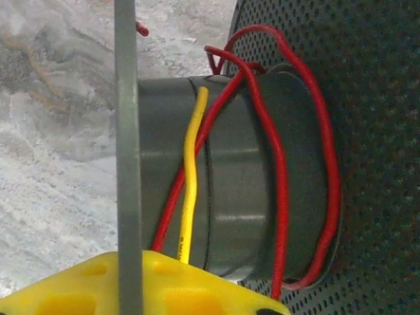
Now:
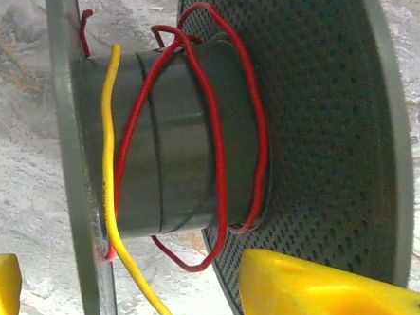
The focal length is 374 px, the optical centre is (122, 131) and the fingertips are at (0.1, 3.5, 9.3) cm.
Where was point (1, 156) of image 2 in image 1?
[21, 174]
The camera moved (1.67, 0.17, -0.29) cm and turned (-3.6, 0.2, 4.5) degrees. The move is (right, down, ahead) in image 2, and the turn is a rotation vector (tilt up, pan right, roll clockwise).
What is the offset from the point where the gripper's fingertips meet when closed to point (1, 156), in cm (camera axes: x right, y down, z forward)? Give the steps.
In image 1: (21, 174)
Lens distortion: small
Corrected for the turn = (21, 174) rotated by (3.6, -0.2, -4.5) degrees = (23, 158)
Shift in x = 23 − 1 = 22 px
Pixels from centre = 23 − 122 = -99 px
Depth = (focal length × move right − pixels from centre × move ahead) ÷ shift = (374 × 1.67 − (-99) × (-0.29)) ÷ 22 = (624.58 − 28.71) ÷ 22 = 595.87 ÷ 22 = 27.1 cm
Right of the camera = (x − centre x) × depth ÷ focal length = (1 − 122) × 27.1 ÷ 374 = -8.8 cm
Down from the camera = (y − centre y) × depth ÷ focal length = (156 − 131) × 27.1 ÷ 374 = 1.8 cm
From the fingertips = (right, down, depth) − fingertips = (-8.8, 1.8, 27.1) − (0.1, 3.5, 9.3) = (-8.9, -1.7, 17.8) cm
Would the fingertips close on that exact spot? no
